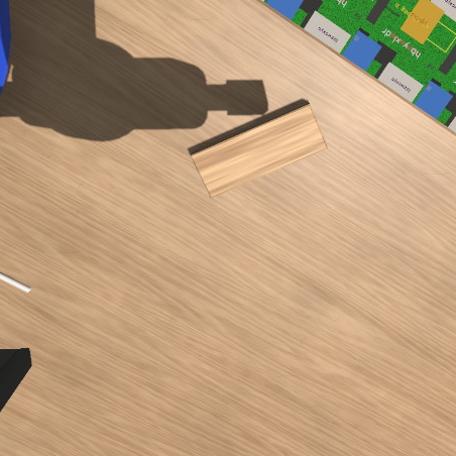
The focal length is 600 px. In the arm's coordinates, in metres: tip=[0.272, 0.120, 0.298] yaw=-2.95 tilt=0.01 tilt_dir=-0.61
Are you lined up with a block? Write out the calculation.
Block: pixel (258, 149)
Where the gripper would land: (268, 139)
Offset right in the image ≈ -0.007 m
Offset up in the image ≈ -0.007 m
Image right, in the arm's axes = (cos(yaw), sin(yaw)) = (cos(-2.95), sin(-2.95)) = (-0.982, -0.190)
Image up, in the arm's axes = (-sin(yaw), cos(yaw)) = (0.190, -0.982)
Move = offset right * image right + offset up * image up = -0.007 * (-0.982, -0.190) + (-0.007) * (0.190, -0.982) = (0.006, 0.008) m
Target = tip + move = (0.272, 0.120) + (0.006, 0.008) = (0.278, 0.128) m
Length of the move = sqrt(0.006^2 + 0.008^2) = 0.010 m
Lined up (within 0.02 m)? 0.010 < 0.02, so yes
